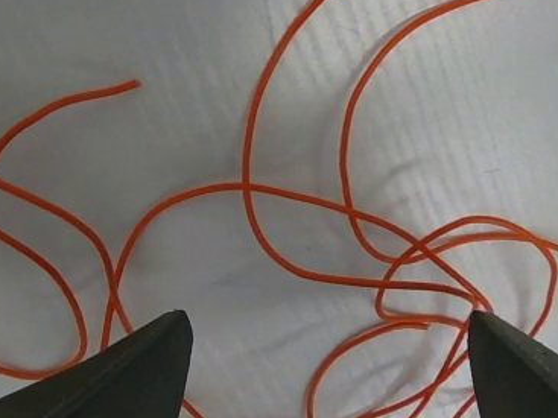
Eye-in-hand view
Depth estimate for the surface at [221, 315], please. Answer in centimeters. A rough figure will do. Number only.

17

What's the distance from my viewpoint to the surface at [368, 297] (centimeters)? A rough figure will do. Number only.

17

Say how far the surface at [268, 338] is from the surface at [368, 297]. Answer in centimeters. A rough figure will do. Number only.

3

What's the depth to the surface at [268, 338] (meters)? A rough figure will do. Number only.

0.17

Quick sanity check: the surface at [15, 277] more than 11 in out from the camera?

no

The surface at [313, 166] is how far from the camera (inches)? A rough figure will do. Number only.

6

